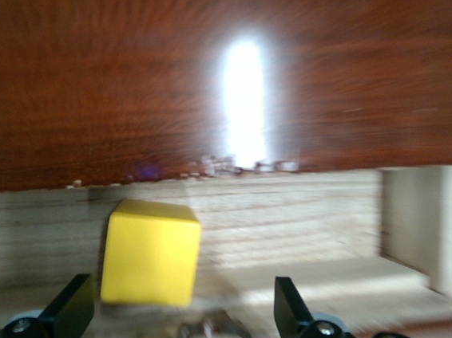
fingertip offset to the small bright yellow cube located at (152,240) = left 2.2cm / up 1.6cm / forward 2.4cm
